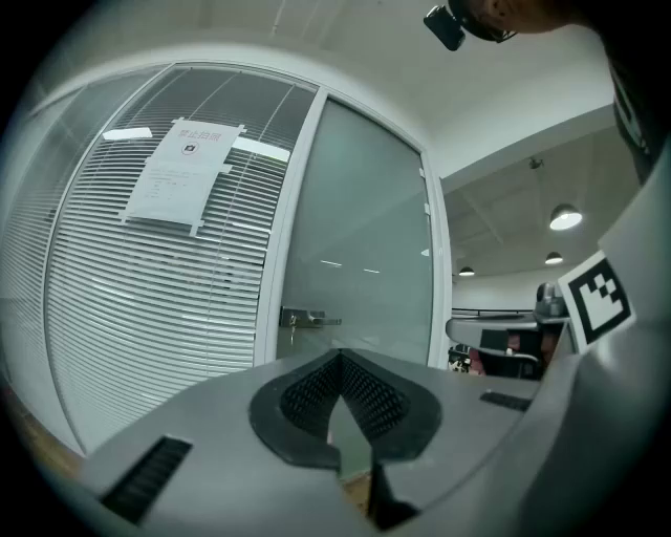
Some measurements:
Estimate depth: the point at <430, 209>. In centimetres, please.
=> 97.7
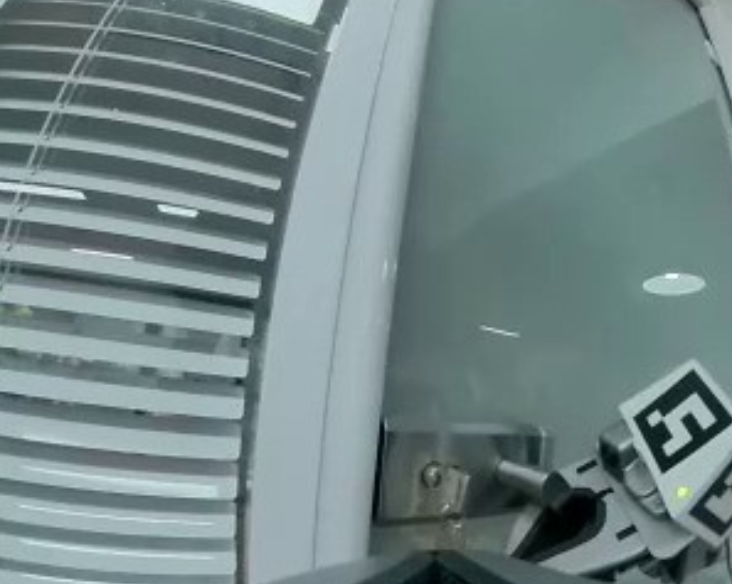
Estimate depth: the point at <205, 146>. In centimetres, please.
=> 22.9
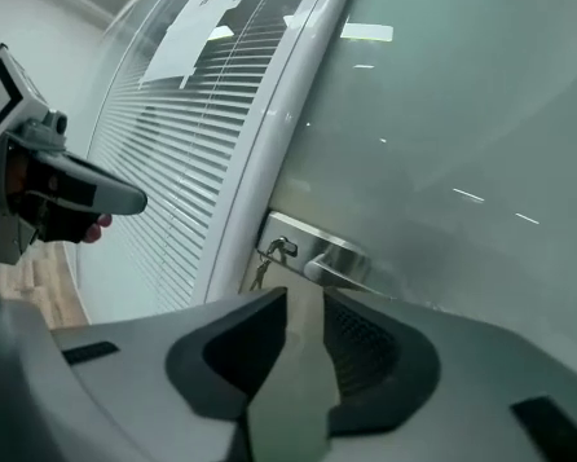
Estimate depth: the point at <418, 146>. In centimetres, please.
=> 20.9
